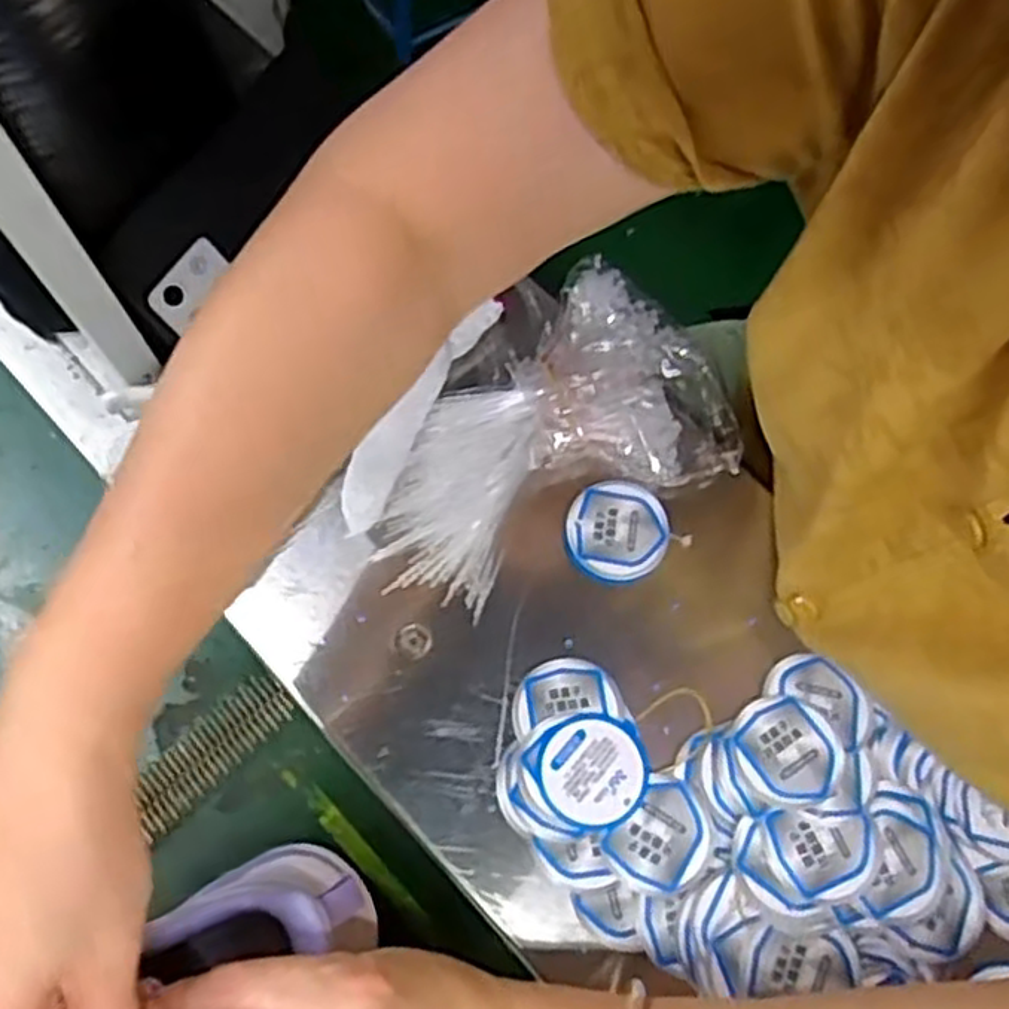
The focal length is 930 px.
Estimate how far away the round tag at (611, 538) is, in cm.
45.0
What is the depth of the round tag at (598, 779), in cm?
40.8
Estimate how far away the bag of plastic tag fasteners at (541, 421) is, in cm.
45.8
